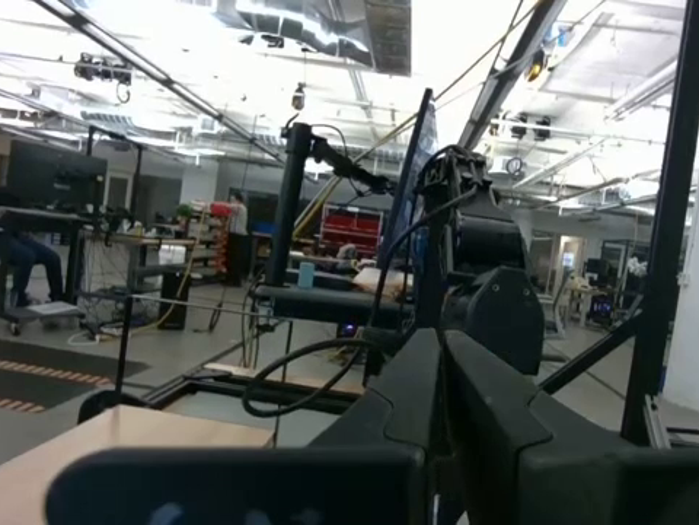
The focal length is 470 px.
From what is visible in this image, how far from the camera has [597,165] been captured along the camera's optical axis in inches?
176.33

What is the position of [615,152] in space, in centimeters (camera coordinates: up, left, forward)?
(109.0, -262.7, 440.4)

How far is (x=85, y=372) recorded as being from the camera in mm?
2775

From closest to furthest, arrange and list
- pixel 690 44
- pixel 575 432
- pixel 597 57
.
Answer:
1. pixel 575 432
2. pixel 690 44
3. pixel 597 57

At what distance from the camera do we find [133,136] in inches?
200.01

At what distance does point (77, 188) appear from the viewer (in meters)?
4.046

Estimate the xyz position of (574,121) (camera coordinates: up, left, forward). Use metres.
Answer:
(1.389, -2.221, 4.443)

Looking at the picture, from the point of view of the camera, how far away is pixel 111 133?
5.044 metres

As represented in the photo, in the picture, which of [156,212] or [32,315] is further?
[156,212]

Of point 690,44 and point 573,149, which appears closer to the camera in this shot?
point 690,44

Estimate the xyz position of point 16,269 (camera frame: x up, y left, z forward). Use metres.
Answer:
(-0.051, 2.500, 3.820)

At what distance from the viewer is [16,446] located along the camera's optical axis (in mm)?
1976

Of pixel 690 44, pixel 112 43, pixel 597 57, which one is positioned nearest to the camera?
pixel 690 44

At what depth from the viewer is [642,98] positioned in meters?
3.643

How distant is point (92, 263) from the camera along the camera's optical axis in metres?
4.367

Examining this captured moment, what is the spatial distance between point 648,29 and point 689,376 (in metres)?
2.434

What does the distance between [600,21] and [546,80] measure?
922 mm

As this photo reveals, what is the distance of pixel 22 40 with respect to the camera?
15.489 feet

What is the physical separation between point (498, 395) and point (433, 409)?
1.1 centimetres

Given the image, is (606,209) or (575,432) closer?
(575,432)

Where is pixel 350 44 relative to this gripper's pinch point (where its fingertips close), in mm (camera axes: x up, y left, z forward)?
(1682, 7, 3515)

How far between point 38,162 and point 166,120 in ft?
4.646

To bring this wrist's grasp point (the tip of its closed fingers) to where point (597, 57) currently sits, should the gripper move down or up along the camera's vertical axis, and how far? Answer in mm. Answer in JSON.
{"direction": "up", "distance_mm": 1612}

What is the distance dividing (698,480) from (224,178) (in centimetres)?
522.0

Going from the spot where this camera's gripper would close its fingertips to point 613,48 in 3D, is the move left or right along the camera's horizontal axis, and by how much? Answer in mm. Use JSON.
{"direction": "right", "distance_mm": 1943}

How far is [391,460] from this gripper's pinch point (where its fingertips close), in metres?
0.076

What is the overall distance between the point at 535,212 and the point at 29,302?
14.718 ft
